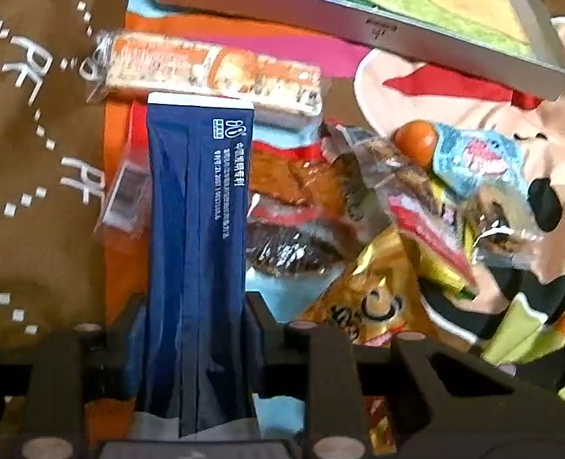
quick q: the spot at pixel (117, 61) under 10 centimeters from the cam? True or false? false
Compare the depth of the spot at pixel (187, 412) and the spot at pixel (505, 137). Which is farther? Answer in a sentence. The more distant is the spot at pixel (505, 137).
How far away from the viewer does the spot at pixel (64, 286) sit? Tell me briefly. 18.5 centimeters, roughly.
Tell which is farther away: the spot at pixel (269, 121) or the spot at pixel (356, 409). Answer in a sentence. That would be the spot at pixel (269, 121).
